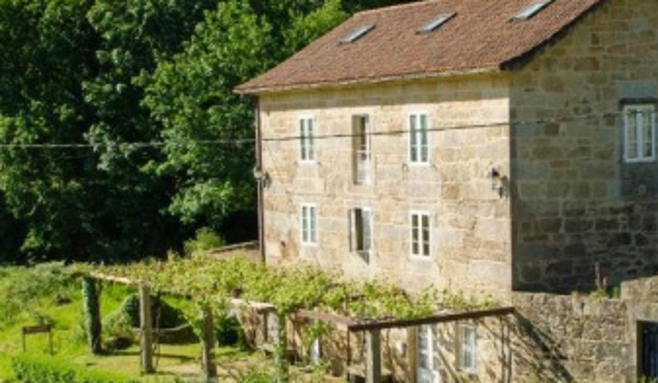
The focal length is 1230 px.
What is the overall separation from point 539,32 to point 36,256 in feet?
75.7

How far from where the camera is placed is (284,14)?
3819cm

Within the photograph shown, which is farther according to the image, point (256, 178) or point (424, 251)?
point (256, 178)

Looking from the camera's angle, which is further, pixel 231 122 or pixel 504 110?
pixel 231 122

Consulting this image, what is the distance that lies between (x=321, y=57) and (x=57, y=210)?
1322 centimetres

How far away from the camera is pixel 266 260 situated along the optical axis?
2996 centimetres

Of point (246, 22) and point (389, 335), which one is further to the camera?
point (246, 22)

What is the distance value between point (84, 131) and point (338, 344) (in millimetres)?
14934

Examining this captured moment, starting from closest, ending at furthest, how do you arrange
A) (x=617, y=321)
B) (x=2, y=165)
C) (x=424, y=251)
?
(x=617, y=321) → (x=424, y=251) → (x=2, y=165)

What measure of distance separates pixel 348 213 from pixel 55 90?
51.4ft

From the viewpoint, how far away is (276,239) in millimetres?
29534

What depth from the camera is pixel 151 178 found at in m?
37.0

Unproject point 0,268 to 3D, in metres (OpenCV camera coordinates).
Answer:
(-10.01, 2.35, 37.38)

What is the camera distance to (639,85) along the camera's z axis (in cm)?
2356

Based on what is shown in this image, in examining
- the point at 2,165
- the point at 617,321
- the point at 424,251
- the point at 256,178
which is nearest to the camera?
the point at 617,321

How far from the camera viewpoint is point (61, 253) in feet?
131

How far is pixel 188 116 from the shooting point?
3405 cm

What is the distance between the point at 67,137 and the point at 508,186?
19.7 metres

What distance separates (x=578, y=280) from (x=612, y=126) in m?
2.98

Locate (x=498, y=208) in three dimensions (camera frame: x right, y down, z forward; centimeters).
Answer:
(310, 31, 2246)

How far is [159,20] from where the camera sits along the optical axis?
37091mm

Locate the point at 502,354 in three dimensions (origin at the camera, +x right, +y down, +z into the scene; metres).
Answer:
(3.12, 2.93, 21.98)

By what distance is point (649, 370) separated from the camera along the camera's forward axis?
1973 cm
